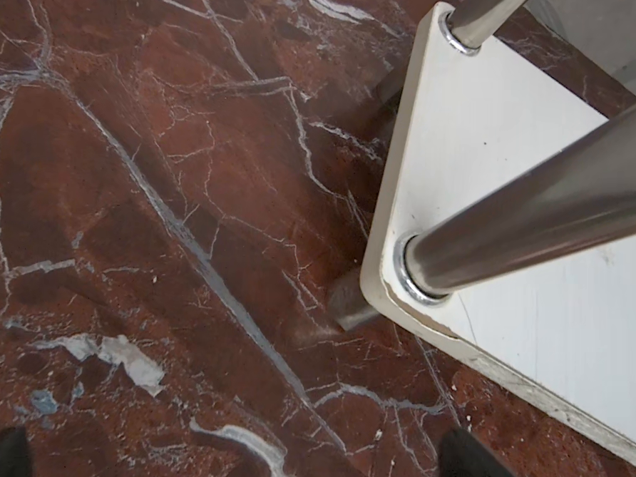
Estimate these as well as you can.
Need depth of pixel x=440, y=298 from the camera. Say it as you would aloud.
nine inches
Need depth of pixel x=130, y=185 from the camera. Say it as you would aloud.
nine inches
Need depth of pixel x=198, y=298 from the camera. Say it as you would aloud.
nine inches
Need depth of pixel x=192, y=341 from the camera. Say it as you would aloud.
nine inches
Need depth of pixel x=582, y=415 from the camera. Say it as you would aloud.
ten inches
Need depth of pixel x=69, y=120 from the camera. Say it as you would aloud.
nine inches
